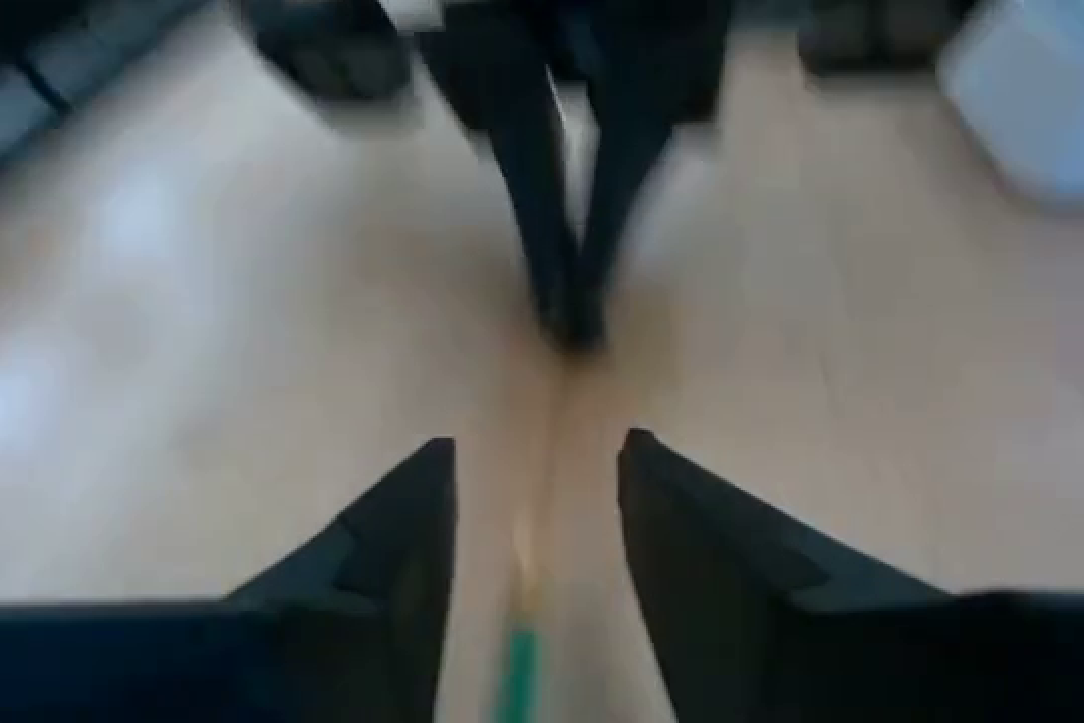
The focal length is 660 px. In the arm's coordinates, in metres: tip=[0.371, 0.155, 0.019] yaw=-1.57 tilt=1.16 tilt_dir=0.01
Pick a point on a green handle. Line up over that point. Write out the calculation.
Green handle: pixel (520, 653)
Where the gripper would land: (530, 569)
Gap right in the picture ~ -0.003 m
Gap up in the picture ~ -0.016 m
Picture right, in the arm's axes = (cos(yaw), sin(yaw)) = (cos(-1.57), sin(-1.57)) = (0.001, -1.000)
Picture up, in the arm's axes = (-sin(yaw), cos(yaw)) = (1.000, 0.001)
Move = gap right * picture right + gap up * picture up = -0.003 * (0.001, -1.000) + (-0.016) * (1.000, 0.001) = (-0.016, 0.003) m
Goal = tip + move = (0.371, 0.155) + (-0.016, 0.003) = (0.355, 0.158) m
Distance to move = sqrt((-0.016)**2 + 0.003**2) = 0.016 m
Already lined up (within 0.02 m)? 0.016 < 0.02, so yes
